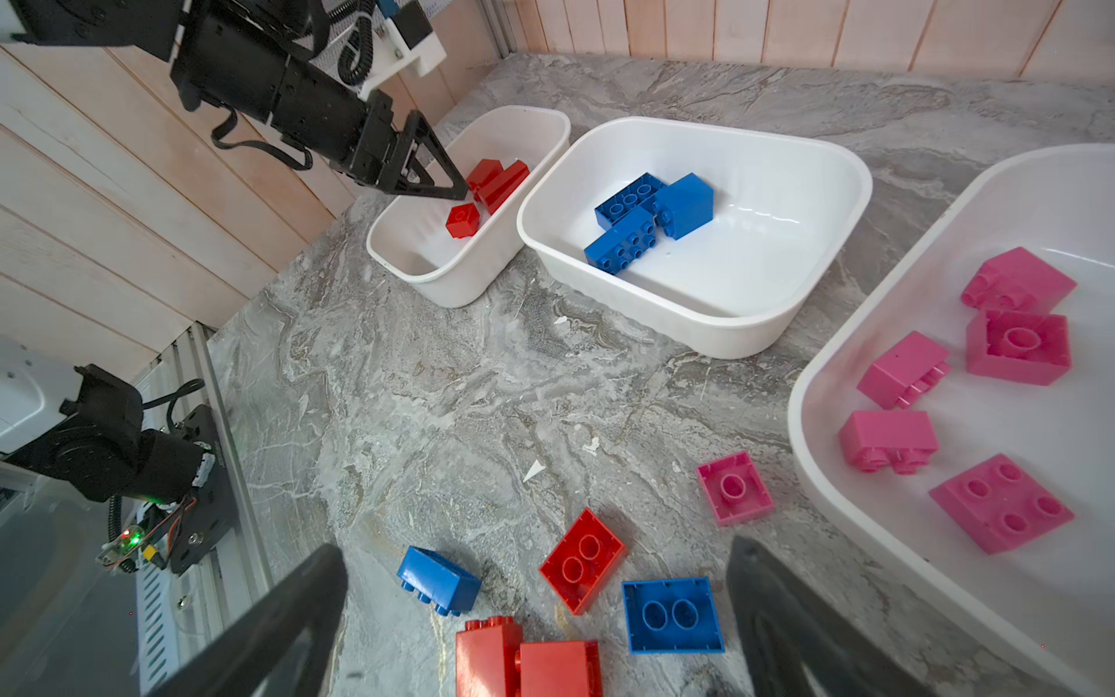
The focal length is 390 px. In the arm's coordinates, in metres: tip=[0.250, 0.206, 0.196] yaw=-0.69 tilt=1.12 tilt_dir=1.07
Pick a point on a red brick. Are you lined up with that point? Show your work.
Red brick: pixel (582, 561)
Going straight down, the gripper lands at: (630, 602)
Error right in the picture ≈ -0.026 m
Error up in the picture ≈ 0.021 m
Picture right, in the arm's axes = (cos(yaw), sin(yaw)) = (cos(-0.69), sin(-0.69)) = (0.771, -0.637)
Picture up, in the arm's axes = (-sin(yaw), cos(yaw)) = (0.637, 0.771)
Move = error right * picture right + error up * picture up = -0.026 * (0.771, -0.637) + 0.021 * (0.637, 0.771) = (-0.007, 0.033) m
New position = tip + move = (0.250, 0.206) + (-0.007, 0.033) = (0.243, 0.239) m
Length of the move = sqrt((-0.007)^2 + 0.033^2) = 0.034 m
Lined up (within 0.02 m)? 0.034 >= 0.02, so no
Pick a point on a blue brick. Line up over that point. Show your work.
Blue brick: pixel (672, 616)
Going straight down, the gripper lands at: (630, 602)
Error right in the picture ≈ 0.021 m
Error up in the picture ≈ -0.007 m
Picture right, in the arm's axes = (cos(yaw), sin(yaw)) = (cos(-0.69), sin(-0.69)) = (0.771, -0.637)
Picture up, in the arm's axes = (-sin(yaw), cos(yaw)) = (0.637, 0.771)
Move = error right * picture right + error up * picture up = 0.021 * (0.771, -0.637) + (-0.007) * (0.637, 0.771) = (0.012, -0.019) m
New position = tip + move = (0.250, 0.206) + (0.012, -0.019) = (0.262, 0.187) m
Length of the move = sqrt(0.012^2 + (-0.019)^2) = 0.022 m
Already lined up (within 0.02 m)? 0.022 >= 0.02, so no
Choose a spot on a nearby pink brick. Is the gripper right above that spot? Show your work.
Nearby pink brick: pixel (733, 488)
Going straight down, the gripper lands at: (630, 602)
Error right in the picture ≈ 0.070 m
Error up in the picture ≈ 0.052 m
Picture right, in the arm's axes = (cos(yaw), sin(yaw)) = (cos(-0.69), sin(-0.69)) = (0.771, -0.637)
Picture up, in the arm's axes = (-sin(yaw), cos(yaw)) = (0.637, 0.771)
Move = error right * picture right + error up * picture up = 0.070 * (0.771, -0.637) + 0.052 * (0.637, 0.771) = (0.087, -0.004) m
New position = tip + move = (0.250, 0.206) + (0.087, -0.004) = (0.337, 0.202) m
Length of the move = sqrt(0.087^2 + (-0.004)^2) = 0.087 m
Lined up (within 0.02 m)? 0.087 >= 0.02, so no
